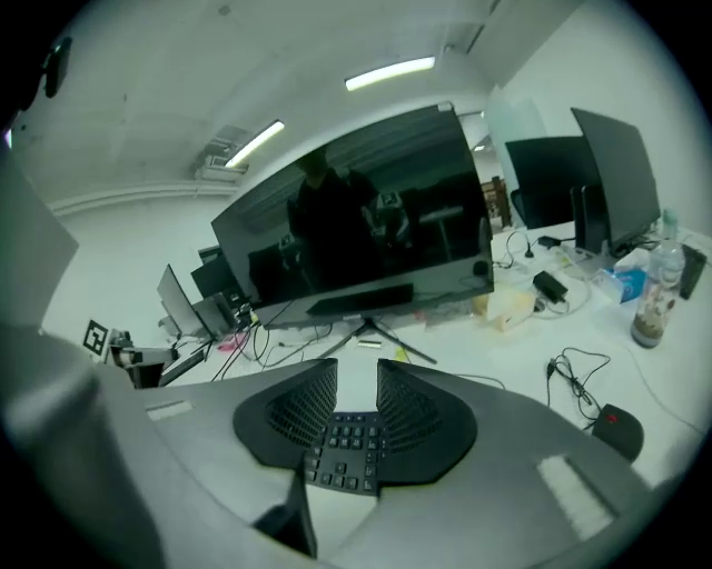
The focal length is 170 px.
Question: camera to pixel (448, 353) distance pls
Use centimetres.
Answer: ~30.9 centimetres

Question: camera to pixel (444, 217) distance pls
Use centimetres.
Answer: ~25.8 centimetres

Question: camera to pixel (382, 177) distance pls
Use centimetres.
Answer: ~25.7 centimetres

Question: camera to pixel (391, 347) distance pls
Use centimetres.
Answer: ~38.5 centimetres

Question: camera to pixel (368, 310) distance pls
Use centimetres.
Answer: ~36.3 centimetres

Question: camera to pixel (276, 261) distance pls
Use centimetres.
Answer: ~37.1 centimetres

